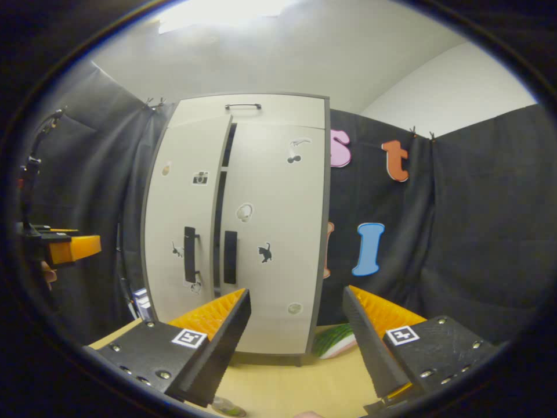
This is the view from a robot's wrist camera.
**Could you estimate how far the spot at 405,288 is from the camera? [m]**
0.82

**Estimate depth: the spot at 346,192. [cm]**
82

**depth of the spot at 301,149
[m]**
0.47

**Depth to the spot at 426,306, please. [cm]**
69

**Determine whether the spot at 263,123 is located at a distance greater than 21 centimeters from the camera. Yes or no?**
Yes.

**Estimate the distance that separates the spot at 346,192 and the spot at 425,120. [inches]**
41

